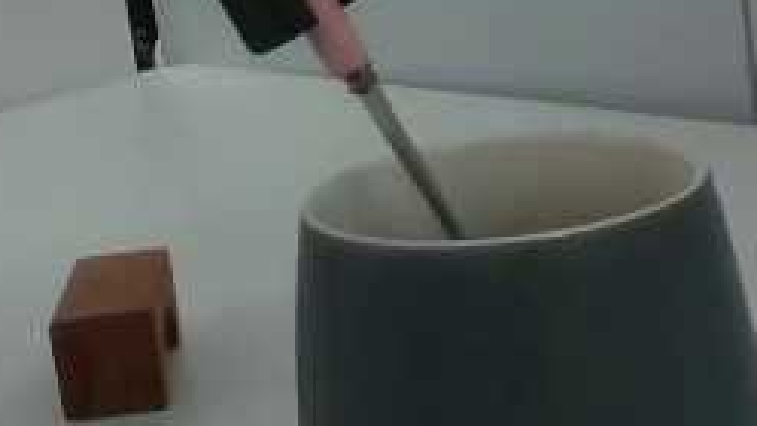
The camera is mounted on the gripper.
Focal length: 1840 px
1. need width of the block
The breadth of the block is about 1.5 inches.
